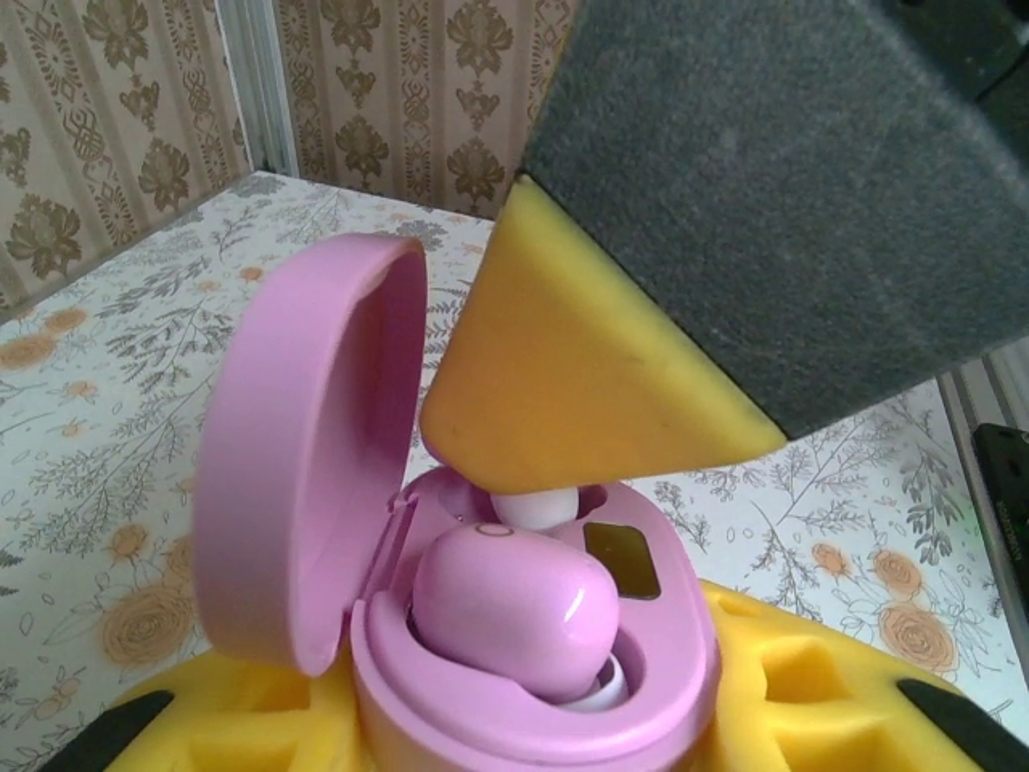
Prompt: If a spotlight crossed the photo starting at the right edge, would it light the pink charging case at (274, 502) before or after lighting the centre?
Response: after

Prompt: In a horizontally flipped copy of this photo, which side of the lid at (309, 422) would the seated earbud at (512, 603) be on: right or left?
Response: left

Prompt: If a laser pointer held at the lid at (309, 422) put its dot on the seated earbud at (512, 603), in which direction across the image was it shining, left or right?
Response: right

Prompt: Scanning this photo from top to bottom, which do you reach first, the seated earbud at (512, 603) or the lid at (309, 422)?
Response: the lid

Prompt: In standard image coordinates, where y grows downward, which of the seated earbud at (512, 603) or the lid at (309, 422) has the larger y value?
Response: the seated earbud

